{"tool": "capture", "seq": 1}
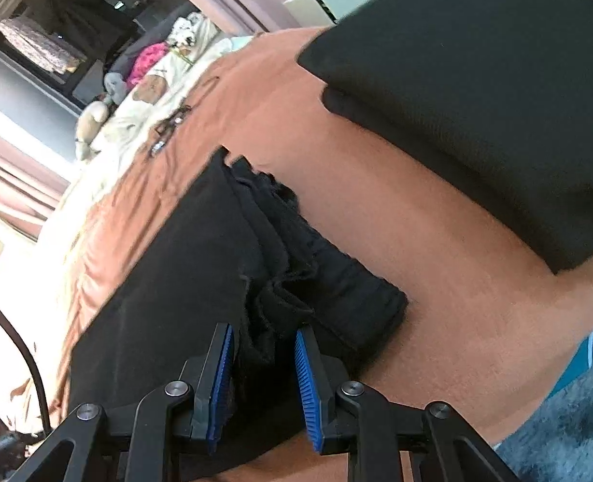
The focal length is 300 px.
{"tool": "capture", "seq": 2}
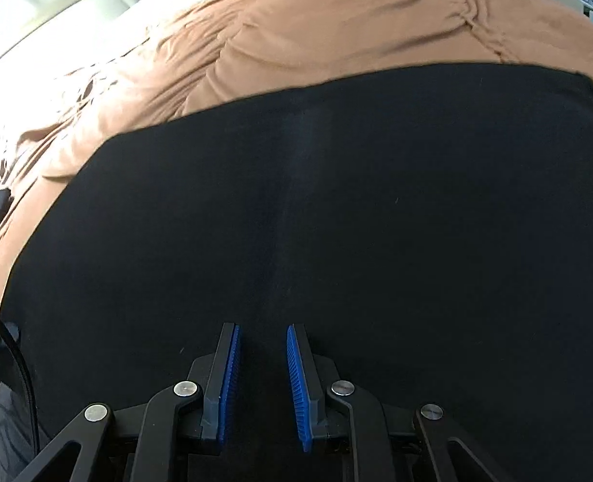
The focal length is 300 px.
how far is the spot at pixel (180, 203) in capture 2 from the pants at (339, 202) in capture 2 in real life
It comes to 0.099 m.
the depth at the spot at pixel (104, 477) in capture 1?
Looks like 0.042 m.
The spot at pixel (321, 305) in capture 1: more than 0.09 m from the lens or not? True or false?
true
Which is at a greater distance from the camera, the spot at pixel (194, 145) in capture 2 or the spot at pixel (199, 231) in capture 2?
Farther: the spot at pixel (194, 145) in capture 2
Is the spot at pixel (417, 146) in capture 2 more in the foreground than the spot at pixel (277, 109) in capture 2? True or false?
true
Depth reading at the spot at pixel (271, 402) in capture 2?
0.114 m or so.
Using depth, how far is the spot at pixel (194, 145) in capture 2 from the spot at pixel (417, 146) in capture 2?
Roughly 0.149 m in a straight line.
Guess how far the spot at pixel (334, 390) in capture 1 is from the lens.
The camera is 0.074 m from the spot at pixel (334, 390) in capture 1.
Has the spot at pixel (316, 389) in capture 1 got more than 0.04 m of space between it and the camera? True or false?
true
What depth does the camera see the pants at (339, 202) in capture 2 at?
Maybe 0.153 m.
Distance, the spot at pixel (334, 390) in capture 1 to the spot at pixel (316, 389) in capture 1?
Roughly 0.005 m in a straight line.
